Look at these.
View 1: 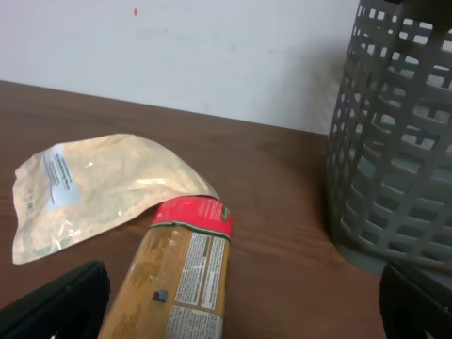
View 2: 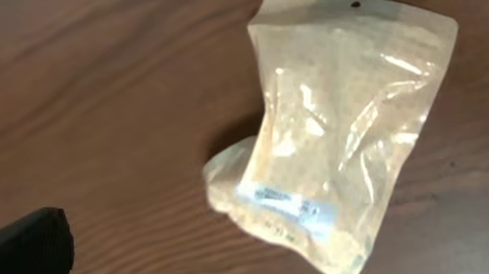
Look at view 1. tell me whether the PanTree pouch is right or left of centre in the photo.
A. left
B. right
A.
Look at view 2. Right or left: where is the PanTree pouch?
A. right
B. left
A.
